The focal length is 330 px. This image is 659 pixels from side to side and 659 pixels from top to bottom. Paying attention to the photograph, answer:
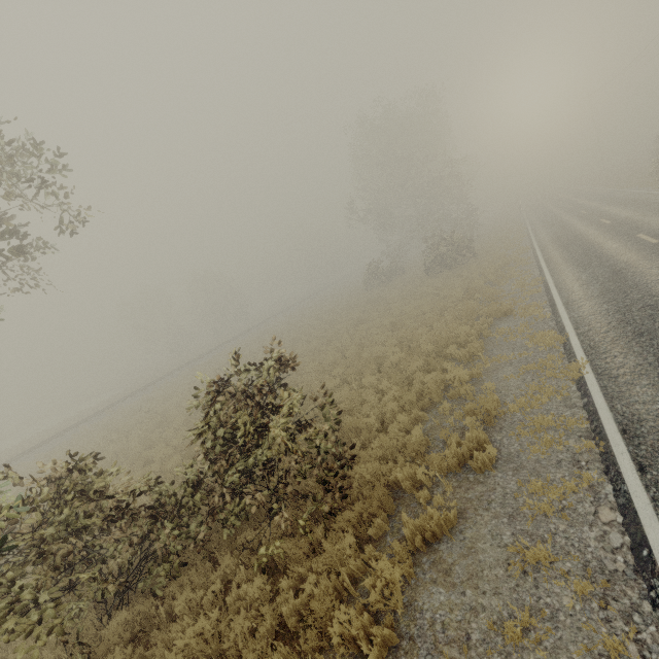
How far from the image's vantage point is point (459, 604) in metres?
4.23

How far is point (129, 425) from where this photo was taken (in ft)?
72.1

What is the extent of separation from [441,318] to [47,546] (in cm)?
1453

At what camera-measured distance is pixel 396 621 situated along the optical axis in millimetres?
4359

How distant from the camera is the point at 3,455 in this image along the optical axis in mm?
34438

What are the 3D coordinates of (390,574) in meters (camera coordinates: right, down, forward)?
(0.85, 3.38, 4.56)

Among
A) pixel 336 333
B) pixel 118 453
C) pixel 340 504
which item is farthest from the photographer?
pixel 336 333

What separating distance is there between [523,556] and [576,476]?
5.67ft

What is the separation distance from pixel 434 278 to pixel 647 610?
23.2m

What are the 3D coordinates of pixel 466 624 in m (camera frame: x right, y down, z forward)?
(1.67, 3.58, 4.00)

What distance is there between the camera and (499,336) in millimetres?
11359

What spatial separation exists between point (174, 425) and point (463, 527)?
51.4 ft

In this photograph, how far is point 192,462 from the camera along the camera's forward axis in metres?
6.73

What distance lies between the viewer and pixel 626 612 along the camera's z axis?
349 centimetres

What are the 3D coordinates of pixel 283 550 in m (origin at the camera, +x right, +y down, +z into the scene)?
(-0.82, 3.94, 5.88)

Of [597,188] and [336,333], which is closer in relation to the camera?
[336,333]

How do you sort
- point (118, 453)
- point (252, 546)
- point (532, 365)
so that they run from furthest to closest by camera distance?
point (118, 453), point (532, 365), point (252, 546)

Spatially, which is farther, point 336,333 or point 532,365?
point 336,333

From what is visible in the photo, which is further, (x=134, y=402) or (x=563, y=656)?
(x=134, y=402)

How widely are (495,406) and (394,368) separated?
572 cm

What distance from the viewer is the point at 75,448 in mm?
21328

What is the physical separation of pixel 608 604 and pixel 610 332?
22.5 ft

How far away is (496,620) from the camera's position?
3.91 meters
